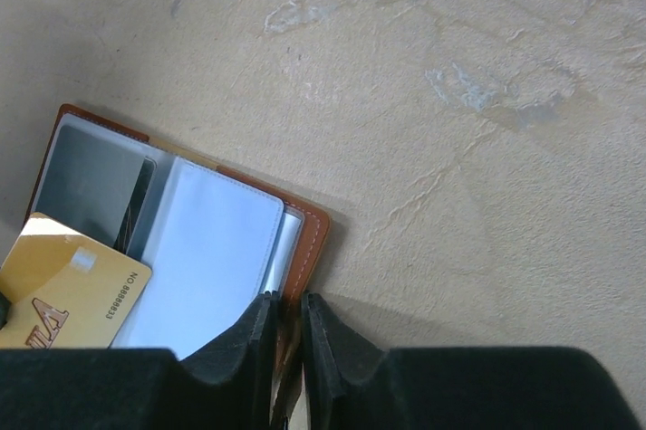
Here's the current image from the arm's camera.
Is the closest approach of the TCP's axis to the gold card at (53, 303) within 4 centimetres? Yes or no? no
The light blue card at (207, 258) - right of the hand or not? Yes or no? no
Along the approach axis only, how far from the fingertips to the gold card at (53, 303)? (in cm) 0.6 centimetres
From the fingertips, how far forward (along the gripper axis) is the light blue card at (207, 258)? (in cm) 1.8 centimetres
